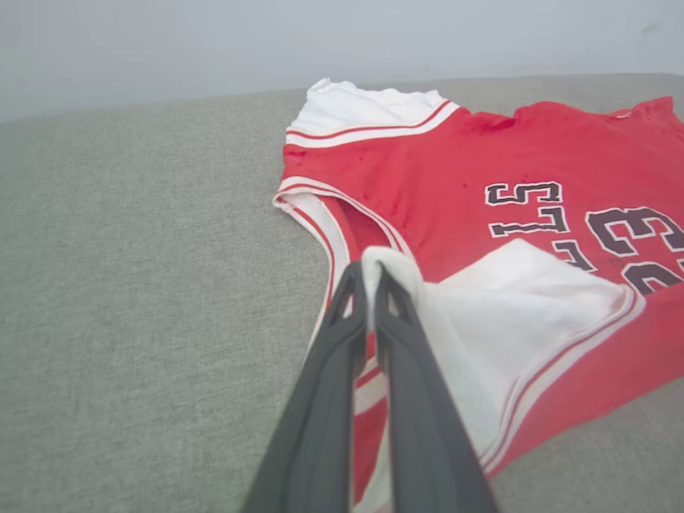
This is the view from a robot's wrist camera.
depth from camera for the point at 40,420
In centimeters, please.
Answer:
18.0
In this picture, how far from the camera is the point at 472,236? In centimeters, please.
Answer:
23.8
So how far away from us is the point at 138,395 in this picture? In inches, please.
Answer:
7.3
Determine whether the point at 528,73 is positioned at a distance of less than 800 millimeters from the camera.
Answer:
yep
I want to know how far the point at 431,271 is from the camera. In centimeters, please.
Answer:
21.9
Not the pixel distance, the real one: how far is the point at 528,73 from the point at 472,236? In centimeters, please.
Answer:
54.4
